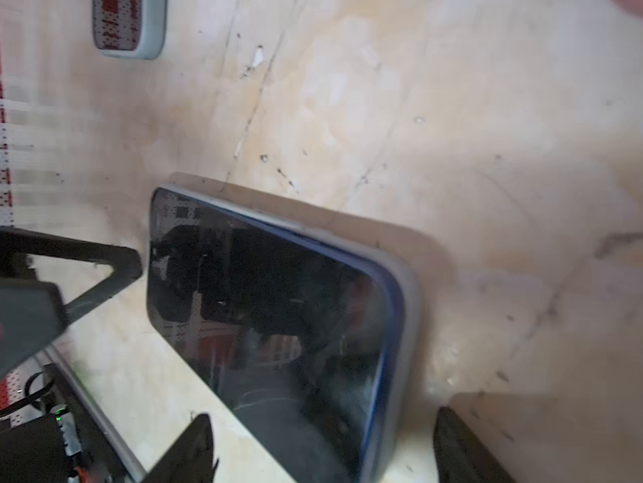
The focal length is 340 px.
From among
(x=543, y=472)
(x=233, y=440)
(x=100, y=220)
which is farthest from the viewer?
(x=100, y=220)

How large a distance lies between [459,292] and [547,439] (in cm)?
3.7

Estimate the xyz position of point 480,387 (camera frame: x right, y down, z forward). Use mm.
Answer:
(41, 36, 89)

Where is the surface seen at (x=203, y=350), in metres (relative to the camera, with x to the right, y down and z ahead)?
(-0.050, 0.043, 0.144)

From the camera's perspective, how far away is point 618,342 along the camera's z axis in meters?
0.071

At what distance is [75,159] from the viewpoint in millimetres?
277

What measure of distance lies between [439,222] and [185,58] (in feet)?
0.465

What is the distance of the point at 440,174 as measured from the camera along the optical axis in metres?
0.090

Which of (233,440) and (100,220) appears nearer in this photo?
(233,440)

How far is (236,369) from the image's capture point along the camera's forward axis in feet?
0.421

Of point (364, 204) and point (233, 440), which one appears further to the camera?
point (233, 440)

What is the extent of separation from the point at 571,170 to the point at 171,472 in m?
0.103

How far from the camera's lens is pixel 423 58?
0.297 feet

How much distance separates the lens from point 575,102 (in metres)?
0.071

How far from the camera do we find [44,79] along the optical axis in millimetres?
310

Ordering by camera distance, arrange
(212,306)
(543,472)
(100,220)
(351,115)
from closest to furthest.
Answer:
(543,472) → (351,115) → (212,306) → (100,220)

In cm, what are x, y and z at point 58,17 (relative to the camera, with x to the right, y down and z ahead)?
(-21.1, -16.8, 27.1)

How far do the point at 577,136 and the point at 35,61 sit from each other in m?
0.433

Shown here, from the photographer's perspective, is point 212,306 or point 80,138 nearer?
point 212,306

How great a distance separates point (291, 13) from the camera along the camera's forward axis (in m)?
0.117

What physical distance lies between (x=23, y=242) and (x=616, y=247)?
0.245m

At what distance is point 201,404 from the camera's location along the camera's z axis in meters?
0.183

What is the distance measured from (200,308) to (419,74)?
0.116 m
